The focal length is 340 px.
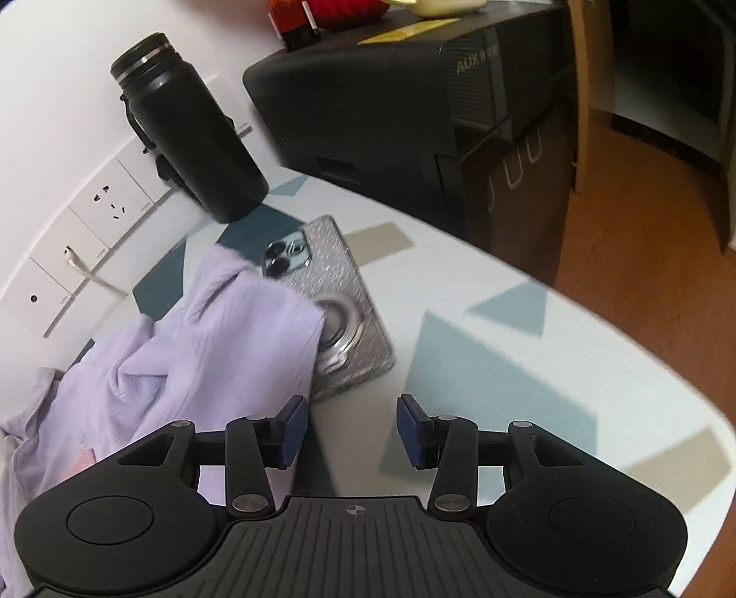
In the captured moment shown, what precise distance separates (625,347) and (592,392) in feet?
0.126

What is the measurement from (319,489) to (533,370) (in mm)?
142

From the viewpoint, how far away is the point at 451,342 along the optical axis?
207 mm

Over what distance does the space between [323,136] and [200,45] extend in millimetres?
228

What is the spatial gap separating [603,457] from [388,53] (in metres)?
0.291

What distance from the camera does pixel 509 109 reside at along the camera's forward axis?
0.249m

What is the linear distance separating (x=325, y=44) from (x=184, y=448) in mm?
348

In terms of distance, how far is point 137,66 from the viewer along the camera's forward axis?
0.741ft

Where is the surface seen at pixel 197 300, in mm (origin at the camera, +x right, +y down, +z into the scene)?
(-98, -13, 207)

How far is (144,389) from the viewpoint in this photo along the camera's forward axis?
0.817ft

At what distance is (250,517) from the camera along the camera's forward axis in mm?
53

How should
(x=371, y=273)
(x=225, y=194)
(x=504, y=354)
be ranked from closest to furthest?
1. (x=504, y=354)
2. (x=371, y=273)
3. (x=225, y=194)

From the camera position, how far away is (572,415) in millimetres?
154

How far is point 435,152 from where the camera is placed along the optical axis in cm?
23.9

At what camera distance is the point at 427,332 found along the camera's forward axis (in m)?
0.216

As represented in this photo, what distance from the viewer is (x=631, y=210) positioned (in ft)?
3.321

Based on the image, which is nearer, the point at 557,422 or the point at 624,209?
the point at 557,422

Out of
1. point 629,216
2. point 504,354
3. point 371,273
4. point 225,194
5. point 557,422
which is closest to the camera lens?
point 557,422

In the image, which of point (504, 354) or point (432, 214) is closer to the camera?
point (504, 354)

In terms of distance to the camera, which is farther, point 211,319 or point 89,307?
point 89,307

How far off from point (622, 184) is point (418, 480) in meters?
1.663

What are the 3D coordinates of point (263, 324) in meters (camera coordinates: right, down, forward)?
(-0.053, 0.003, 0.212)

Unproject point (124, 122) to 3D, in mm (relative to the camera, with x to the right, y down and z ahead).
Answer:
(-279, -245, 308)
